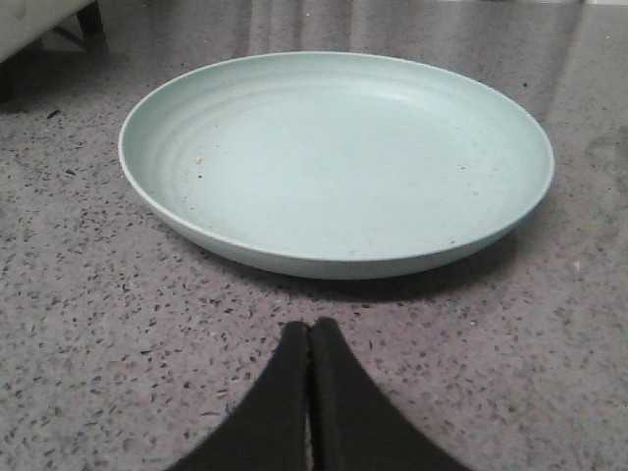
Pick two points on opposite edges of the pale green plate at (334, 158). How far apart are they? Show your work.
Actual span ≈ 18.2 cm
Edges: (121, 165), (554, 165)
Span in pixels = 554 - 121 = 433 px
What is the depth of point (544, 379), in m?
0.16
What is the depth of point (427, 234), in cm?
21.1
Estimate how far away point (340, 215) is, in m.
0.22
